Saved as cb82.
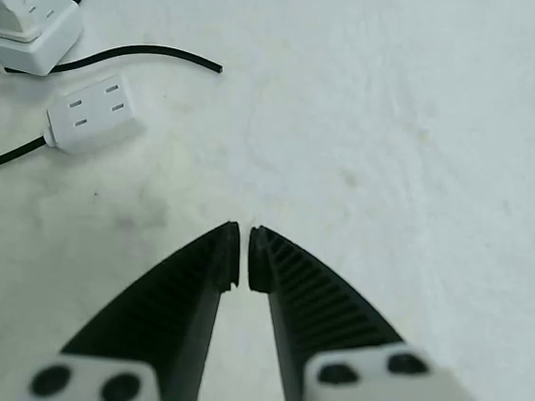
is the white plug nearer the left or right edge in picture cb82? left
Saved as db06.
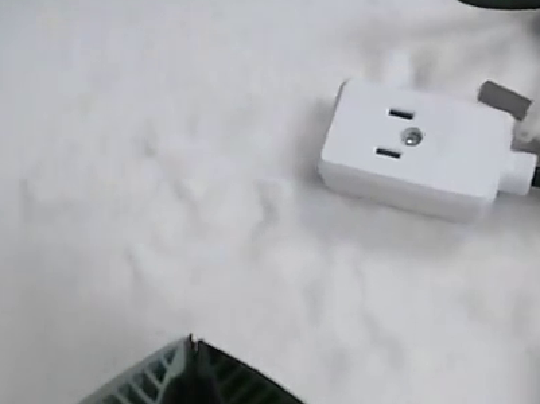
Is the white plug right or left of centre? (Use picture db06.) right
